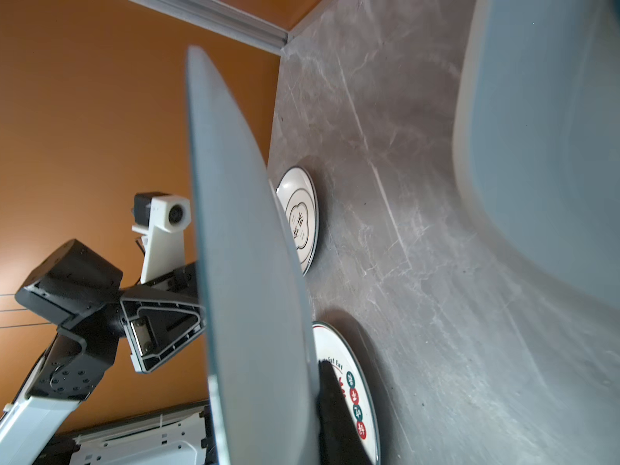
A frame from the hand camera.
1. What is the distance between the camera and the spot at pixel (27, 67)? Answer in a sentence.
The spot at pixel (27, 67) lies at roughly 18.5 inches from the camera.
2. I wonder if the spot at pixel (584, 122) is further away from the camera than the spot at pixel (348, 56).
Nope.
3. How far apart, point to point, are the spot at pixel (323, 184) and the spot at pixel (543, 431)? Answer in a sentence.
A string stretched from the spot at pixel (323, 184) to the spot at pixel (543, 431) would measure 13.5 inches.
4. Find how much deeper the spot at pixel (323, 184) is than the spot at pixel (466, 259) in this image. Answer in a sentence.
The difference in camera distance, the spot at pixel (323, 184) minus the spot at pixel (466, 259), is 8.1 inches.
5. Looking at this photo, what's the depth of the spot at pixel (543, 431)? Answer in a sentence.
The estimated depth of the spot at pixel (543, 431) from the camera is 7.0 inches.
